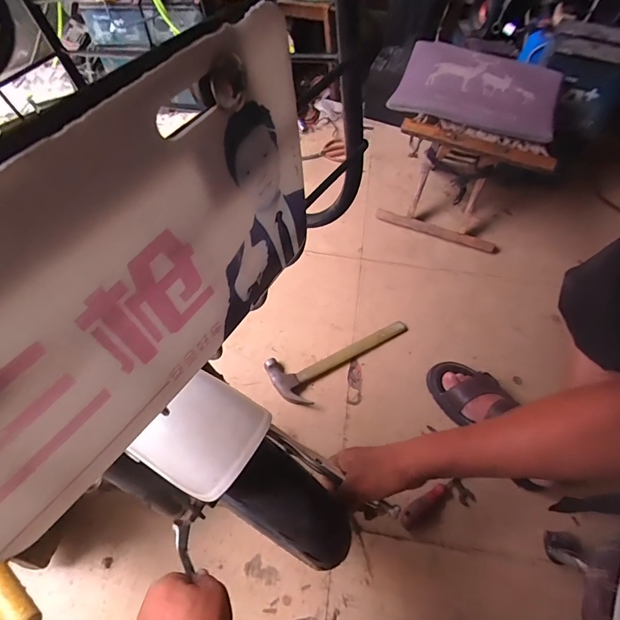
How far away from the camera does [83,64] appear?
1.171 meters

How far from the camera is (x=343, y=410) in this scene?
0.803m

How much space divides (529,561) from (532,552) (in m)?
0.025

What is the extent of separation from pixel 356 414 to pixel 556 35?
105.1 centimetres

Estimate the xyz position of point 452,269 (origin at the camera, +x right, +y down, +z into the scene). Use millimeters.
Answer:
(367, -105, 995)

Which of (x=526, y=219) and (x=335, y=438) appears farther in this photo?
(x=526, y=219)

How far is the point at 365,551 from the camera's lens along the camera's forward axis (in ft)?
2.233

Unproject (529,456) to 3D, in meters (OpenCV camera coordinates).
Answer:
(0.229, 0.153, 0.404)

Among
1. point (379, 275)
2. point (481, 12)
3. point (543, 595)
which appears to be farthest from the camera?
point (481, 12)

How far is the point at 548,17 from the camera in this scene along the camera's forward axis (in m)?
1.165

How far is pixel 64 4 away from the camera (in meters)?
1.090

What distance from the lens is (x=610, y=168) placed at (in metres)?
1.350

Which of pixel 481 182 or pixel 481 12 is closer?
pixel 481 182

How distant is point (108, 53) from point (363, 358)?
43.14 inches

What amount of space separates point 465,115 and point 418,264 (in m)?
0.349

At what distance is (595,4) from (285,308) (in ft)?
4.206

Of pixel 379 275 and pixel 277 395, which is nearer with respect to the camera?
pixel 277 395

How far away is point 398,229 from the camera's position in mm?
1043

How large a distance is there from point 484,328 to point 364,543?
1.803 feet

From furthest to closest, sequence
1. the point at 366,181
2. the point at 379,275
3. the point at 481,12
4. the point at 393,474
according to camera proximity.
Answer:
the point at 481,12 > the point at 366,181 > the point at 379,275 > the point at 393,474

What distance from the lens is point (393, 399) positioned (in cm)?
83.4

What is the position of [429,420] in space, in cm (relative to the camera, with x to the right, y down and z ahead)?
(25.3, 23.3, 81.6)

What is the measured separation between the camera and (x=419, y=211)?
1.143 metres
